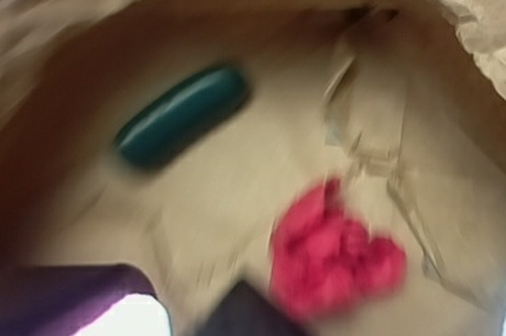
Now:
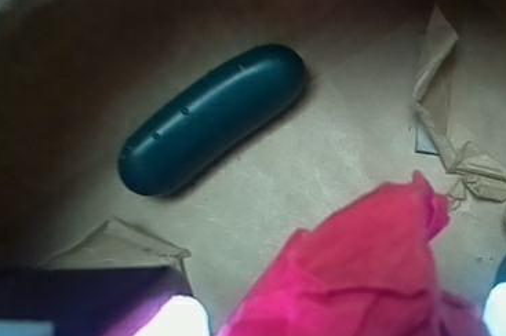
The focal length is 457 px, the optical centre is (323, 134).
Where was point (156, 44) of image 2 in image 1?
[140, 62]
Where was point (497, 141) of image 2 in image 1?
[383, 131]
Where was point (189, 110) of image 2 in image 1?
[165, 111]
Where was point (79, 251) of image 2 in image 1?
[76, 217]
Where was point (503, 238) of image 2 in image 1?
[388, 197]
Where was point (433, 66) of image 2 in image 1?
[335, 82]
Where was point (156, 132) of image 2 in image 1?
[141, 126]
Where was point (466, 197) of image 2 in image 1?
[360, 174]
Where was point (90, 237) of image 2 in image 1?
[85, 207]
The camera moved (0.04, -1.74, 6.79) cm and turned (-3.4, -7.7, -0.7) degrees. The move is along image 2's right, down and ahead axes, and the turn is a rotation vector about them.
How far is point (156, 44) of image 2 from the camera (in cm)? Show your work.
Same point in image 1: (140, 62)
Lens distortion: small
Without the rotation = (140, 62) rotated by (3.4, 7.7, 0.7) degrees = (207, 36)
Shift in x = 207 - 156 = 51 px
Pixels from centre = 207 - 323 = -116 px
Depth = (focal length × move right - pixels from centre × move ahead) / shift = (457 × 0.04 - (-116) × 6.79) / 51 = (18.28 - (-787.64)) / 51 = 805.92 / 51 = 15.8 cm
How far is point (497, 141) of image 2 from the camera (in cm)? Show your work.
Same point in image 1: (383, 131)
Lens distortion: small
Without the rotation = (383, 131) rotated by (3.4, 7.7, 0.7) degrees = (447, 104)
Shift in x = 447 - 497 = -50 px
Pixels from centre = 447 - 323 = 124 px
Depth = (focal length × move right - pixels from centre × move ahead) / shift = (457 × 0.04 - 124 × 6.79) / (-50) = (18.28 - 841.96) / (-50) = -823.68 / (-50) = 16.5 cm
